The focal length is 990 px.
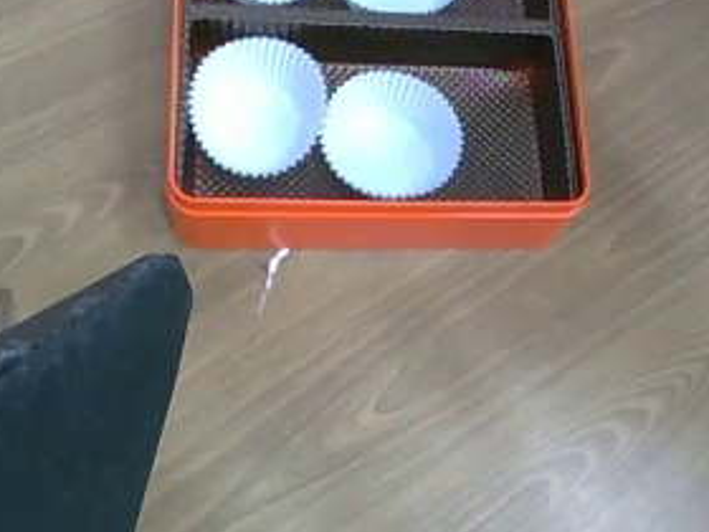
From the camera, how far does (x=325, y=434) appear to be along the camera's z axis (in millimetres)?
480

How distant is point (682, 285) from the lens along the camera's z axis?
1.706ft

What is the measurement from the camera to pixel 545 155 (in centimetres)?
50.9

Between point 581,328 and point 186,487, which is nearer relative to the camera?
point 186,487

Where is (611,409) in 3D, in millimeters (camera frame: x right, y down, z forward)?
(130, 72, 496)

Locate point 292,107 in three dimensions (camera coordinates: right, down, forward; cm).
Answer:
(-3.0, -7.8, 48.8)

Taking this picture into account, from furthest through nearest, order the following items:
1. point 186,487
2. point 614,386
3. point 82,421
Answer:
point 614,386 > point 186,487 > point 82,421

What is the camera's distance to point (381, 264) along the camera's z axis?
0.506m

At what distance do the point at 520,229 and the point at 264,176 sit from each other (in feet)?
0.418

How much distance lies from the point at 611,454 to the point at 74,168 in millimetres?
301

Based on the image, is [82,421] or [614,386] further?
[614,386]

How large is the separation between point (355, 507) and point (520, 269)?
0.471 feet

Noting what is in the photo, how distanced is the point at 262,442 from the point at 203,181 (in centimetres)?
12.6

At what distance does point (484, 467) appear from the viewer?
1.582ft

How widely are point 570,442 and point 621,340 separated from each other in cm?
6.0

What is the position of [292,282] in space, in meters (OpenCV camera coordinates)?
(-0.029, 0.007, 0.499)

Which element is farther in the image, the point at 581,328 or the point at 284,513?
the point at 581,328

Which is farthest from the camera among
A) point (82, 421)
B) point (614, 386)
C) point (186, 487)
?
point (614, 386)

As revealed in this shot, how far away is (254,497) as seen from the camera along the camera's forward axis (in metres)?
0.469

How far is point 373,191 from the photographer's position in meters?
0.477

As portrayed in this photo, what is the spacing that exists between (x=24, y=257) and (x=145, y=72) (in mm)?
112

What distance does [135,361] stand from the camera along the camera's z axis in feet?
0.445

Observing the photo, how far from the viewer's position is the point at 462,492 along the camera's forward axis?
47.8 cm
